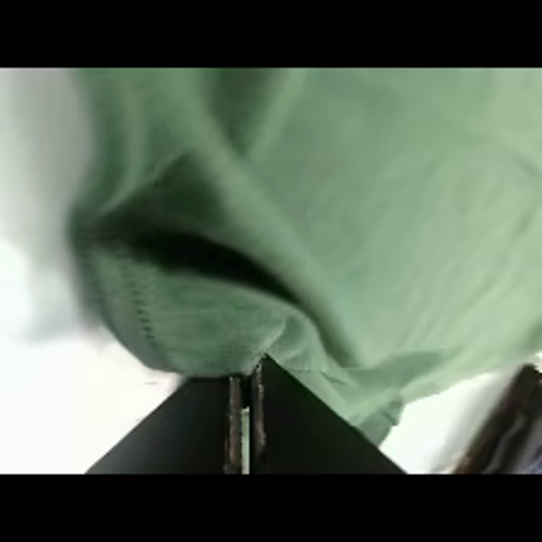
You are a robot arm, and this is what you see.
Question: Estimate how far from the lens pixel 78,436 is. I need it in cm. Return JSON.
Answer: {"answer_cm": 17.1}

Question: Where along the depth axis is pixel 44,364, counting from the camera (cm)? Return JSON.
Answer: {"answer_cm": 15.0}

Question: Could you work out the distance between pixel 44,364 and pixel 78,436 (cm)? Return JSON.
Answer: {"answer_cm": 3.2}

